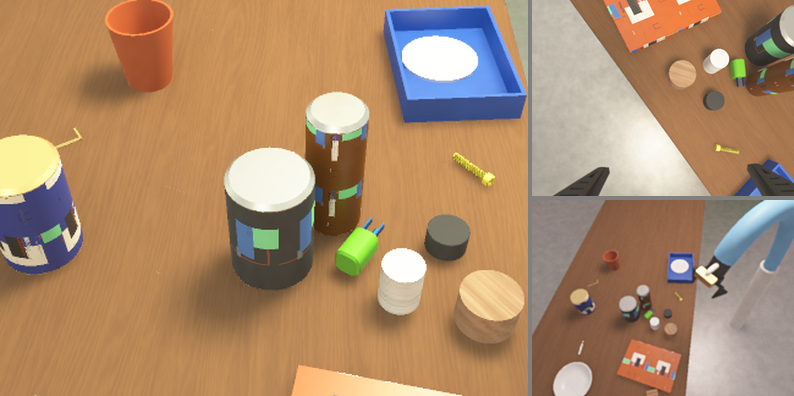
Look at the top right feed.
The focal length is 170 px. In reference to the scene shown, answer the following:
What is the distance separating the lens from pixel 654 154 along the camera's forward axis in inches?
37.93

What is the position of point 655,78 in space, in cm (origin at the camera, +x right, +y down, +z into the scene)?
(-1.5, -3.9, 34.9)

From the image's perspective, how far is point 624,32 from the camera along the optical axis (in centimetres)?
34.1

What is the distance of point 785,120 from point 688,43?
275 millimetres

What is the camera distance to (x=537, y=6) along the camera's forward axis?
0.99 m

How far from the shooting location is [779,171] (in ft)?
1.11

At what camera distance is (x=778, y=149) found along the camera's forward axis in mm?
357

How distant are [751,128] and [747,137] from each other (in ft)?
0.07

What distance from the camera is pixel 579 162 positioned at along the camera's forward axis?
928 mm

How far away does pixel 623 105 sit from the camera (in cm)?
97.5

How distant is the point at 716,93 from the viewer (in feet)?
1.10

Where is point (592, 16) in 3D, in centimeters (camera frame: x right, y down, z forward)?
(-13.7, -15.8, 35.0)

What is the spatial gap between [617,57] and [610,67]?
0.68 m

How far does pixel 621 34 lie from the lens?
0.35 m

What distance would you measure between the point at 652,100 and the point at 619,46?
12.6 centimetres

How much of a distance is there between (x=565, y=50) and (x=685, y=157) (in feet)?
3.07

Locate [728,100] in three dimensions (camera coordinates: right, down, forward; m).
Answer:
(0.139, 0.004, 0.358)

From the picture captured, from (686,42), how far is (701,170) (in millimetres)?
266
